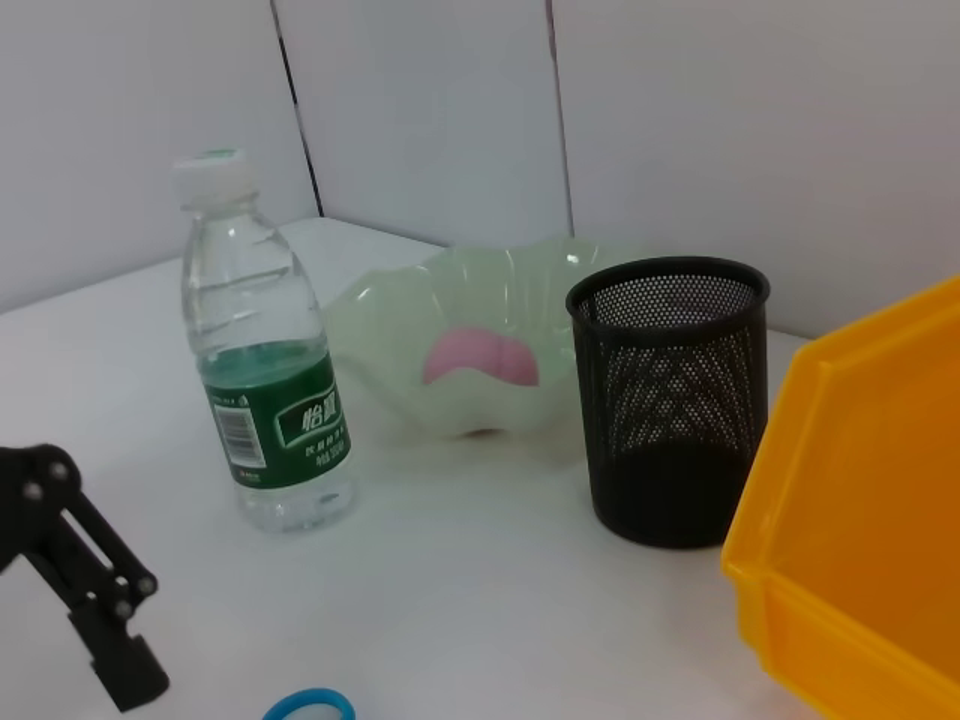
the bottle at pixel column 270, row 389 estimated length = 7.0 inches.
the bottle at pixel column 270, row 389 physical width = 2.3 inches.
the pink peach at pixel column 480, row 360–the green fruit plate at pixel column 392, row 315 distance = 4.9 inches.
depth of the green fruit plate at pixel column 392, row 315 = 23.1 inches.
